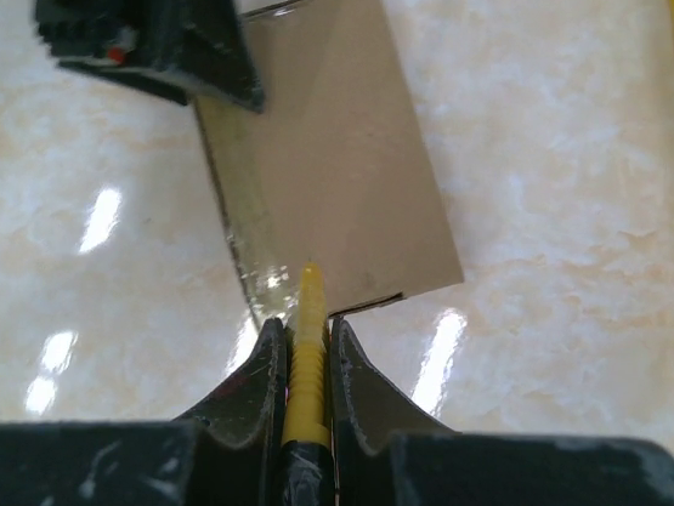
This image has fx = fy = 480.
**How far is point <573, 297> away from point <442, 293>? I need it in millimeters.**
About 91 millimeters apart.

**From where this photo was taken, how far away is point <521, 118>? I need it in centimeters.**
I'd estimate 33.4 centimeters.

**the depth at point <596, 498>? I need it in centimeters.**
Looks like 3.1 centimeters.

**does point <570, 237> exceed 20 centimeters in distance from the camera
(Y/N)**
Y

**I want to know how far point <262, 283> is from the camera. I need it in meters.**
Looks like 0.297 meters.

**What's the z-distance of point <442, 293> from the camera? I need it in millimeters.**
Point <442, 293> sits about 328 millimeters away.

